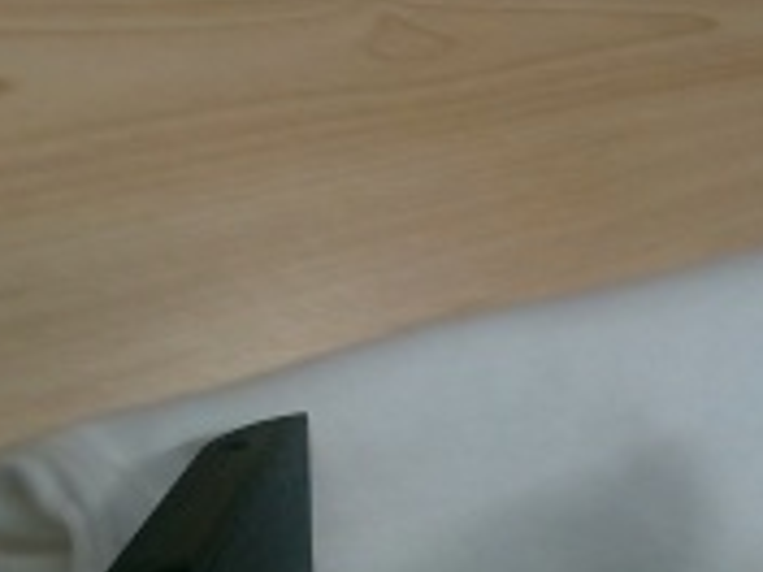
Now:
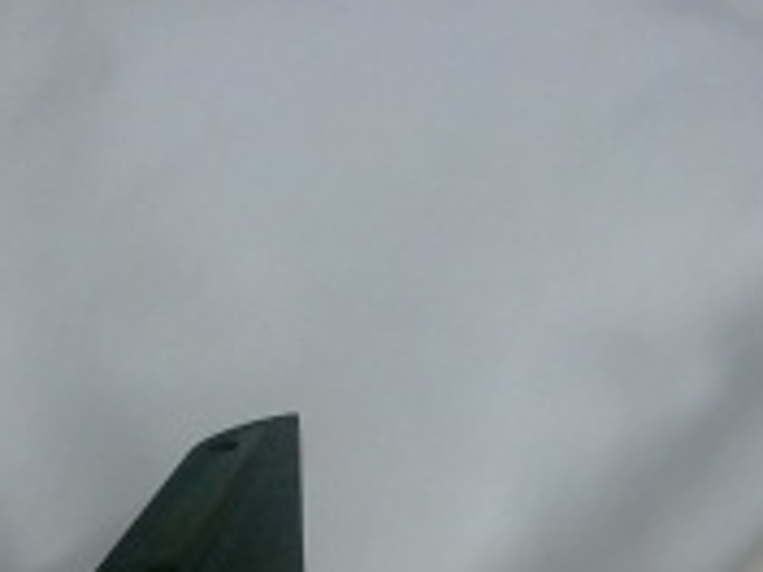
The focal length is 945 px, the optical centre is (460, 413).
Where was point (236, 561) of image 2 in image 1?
on the gripper
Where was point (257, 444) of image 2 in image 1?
on the gripper
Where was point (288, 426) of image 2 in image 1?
on the gripper
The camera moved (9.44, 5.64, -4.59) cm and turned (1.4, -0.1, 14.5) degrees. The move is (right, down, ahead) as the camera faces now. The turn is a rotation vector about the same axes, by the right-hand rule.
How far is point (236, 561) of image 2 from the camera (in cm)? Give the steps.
Match in image 1: it moves with the camera, so can't triangulate
Depth ~ 7.5 cm
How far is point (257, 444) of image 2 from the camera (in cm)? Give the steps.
Match in image 1: it moves with the camera, so can't triangulate
Depth ~ 8.5 cm
